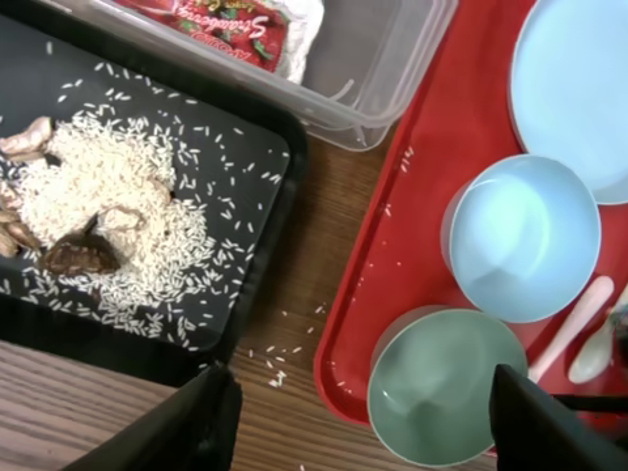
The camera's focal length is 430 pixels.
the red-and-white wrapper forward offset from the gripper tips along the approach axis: 0.23 m
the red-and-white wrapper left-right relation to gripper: left
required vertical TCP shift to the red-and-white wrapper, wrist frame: 0.07 m up
